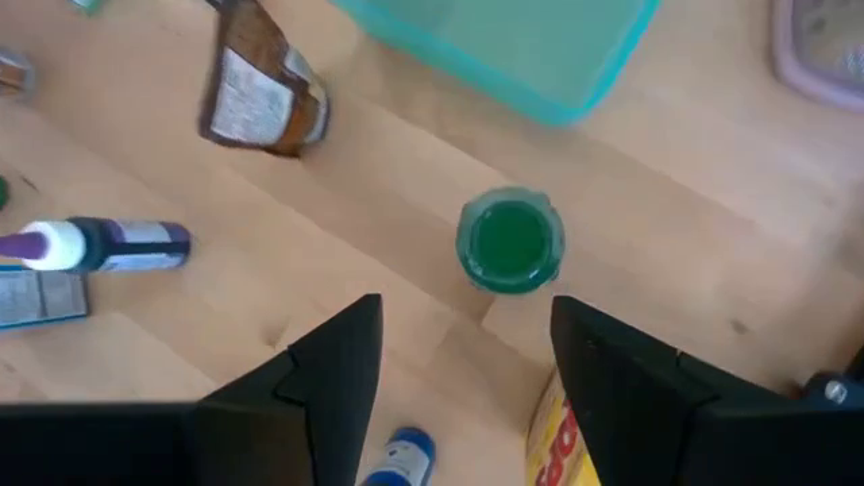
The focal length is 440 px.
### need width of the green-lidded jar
Around 44 mm, I'd say.

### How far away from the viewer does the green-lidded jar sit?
179 mm from the camera.

